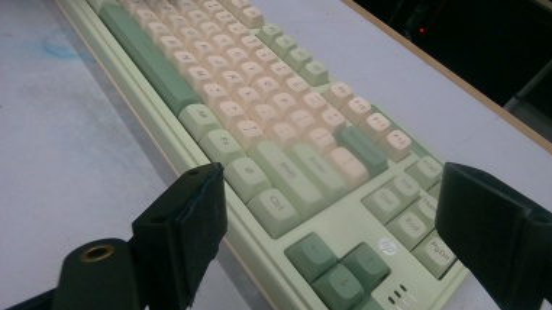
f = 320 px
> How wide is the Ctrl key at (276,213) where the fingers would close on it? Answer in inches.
0.9in
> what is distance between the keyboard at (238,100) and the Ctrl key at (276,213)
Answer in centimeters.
8.8cm
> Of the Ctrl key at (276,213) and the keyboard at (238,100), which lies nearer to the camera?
The Ctrl key
